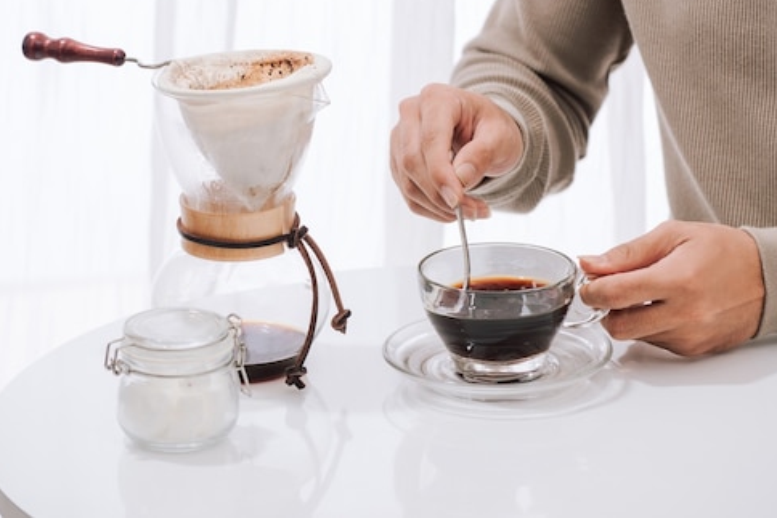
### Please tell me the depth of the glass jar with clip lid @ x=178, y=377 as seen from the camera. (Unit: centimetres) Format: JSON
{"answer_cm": 108.5}

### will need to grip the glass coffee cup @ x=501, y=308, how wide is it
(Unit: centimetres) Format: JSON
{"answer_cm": 8.5}

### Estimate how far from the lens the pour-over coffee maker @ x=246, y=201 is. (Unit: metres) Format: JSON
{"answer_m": 1.181}

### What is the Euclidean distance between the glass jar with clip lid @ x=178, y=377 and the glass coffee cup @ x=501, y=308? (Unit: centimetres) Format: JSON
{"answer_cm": 20.0}

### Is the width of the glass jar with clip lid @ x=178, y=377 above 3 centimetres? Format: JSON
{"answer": true}

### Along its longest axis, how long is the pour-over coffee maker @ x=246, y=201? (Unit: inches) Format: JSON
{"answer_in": 8.1}

